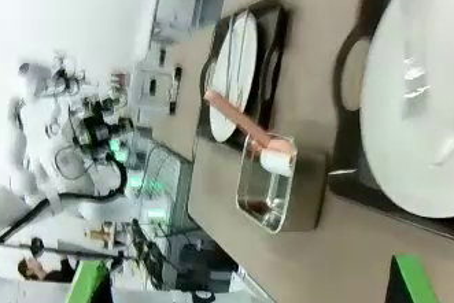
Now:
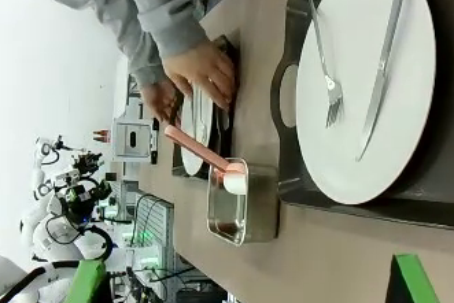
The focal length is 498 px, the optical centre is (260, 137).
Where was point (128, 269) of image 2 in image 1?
[133, 221]
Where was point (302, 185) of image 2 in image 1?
[357, 178]
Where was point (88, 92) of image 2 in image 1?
[111, 31]
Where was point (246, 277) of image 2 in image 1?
[272, 263]
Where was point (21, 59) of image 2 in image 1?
out of view
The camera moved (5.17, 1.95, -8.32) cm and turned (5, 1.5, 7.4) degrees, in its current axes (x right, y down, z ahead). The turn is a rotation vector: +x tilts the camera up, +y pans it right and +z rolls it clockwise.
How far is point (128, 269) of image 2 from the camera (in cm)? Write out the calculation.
In image 1: (133, 221)
Lens distortion: too large to triangulate
Depth by eye ~ 225.5 cm
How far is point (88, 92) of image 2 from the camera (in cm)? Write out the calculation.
In image 1: (111, 31)
Lens distortion: too large to triangulate
Depth by eye ~ 546.9 cm
